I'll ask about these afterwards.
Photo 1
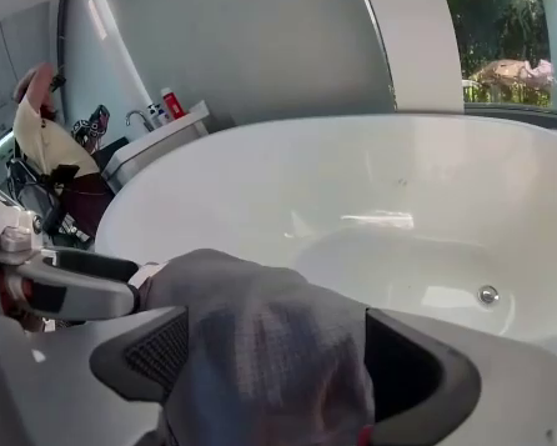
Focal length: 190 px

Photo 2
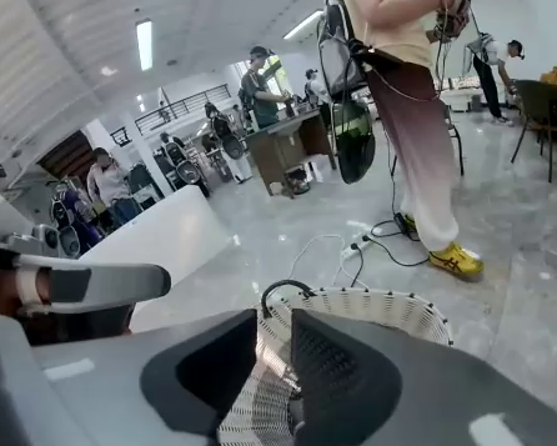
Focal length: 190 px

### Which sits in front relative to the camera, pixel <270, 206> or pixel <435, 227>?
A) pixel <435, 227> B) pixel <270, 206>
A

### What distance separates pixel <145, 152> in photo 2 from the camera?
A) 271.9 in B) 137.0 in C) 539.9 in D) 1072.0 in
B

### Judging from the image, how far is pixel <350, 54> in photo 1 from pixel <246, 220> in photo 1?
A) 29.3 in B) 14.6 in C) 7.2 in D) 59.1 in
A

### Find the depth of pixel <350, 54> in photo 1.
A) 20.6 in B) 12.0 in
A

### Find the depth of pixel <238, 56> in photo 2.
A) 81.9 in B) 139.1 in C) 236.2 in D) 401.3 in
B

